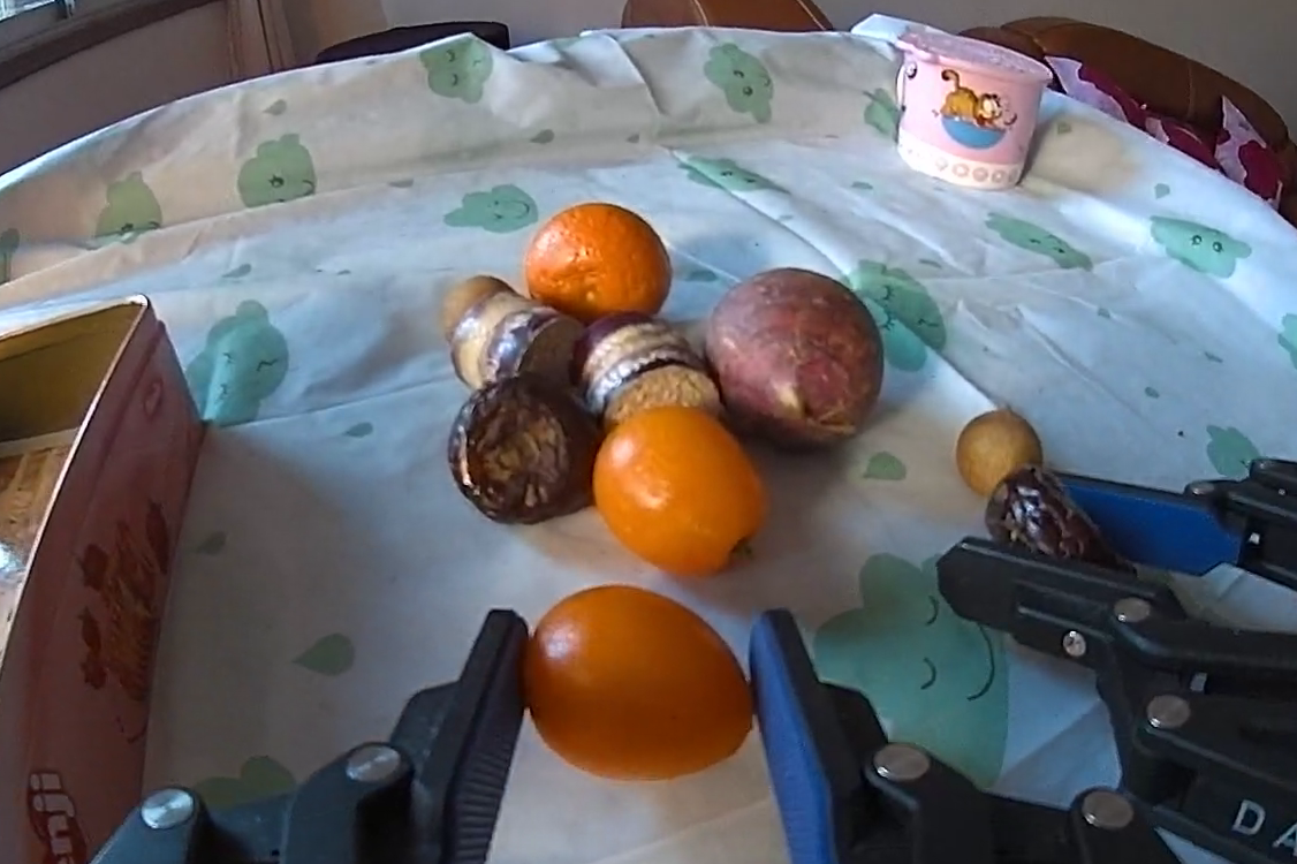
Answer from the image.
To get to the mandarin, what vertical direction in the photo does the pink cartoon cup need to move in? Down
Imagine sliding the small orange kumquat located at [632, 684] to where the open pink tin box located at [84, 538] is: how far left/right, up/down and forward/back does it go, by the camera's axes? Left: 11.6 cm, then up: 1.7 cm, then forward: 1.1 cm
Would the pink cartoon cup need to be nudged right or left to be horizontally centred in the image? Left
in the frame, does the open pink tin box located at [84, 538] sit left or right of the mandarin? Left
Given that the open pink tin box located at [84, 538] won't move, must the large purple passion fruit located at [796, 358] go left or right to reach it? Left
